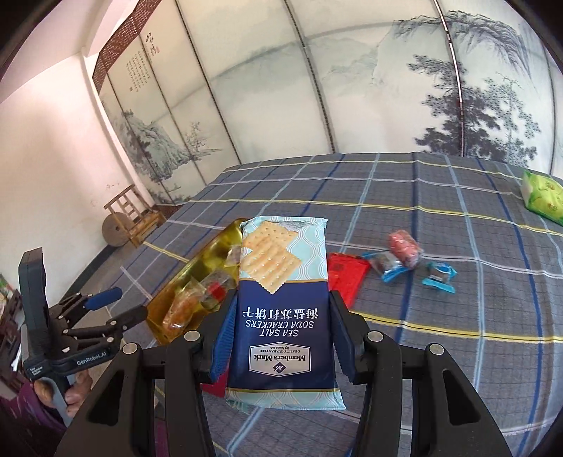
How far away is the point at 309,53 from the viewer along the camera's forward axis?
53.8 centimetres

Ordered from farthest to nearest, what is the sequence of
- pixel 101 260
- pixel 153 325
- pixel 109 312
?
pixel 101 260, pixel 109 312, pixel 153 325

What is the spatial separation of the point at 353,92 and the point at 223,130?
0.660 metres

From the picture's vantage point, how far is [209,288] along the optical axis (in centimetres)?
29.4

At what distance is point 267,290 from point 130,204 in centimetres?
229.1

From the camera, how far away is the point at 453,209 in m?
0.293

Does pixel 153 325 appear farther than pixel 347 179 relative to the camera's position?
No

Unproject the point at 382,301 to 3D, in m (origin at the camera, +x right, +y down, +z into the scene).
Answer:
(0.117, 0.074, 0.228)

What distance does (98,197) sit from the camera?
211.7 cm

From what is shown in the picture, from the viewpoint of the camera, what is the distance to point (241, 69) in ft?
2.218

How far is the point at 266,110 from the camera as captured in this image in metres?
0.778

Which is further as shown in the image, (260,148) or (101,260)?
(101,260)

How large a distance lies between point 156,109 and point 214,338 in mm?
1591

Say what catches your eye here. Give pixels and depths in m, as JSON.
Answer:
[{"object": "crackers", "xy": [283, 306], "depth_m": 0.109}]

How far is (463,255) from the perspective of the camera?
22.3 cm

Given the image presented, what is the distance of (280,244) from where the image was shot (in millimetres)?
131

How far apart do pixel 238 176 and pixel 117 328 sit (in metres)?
0.661

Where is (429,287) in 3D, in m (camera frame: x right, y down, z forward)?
(0.179, 0.060, 0.216)
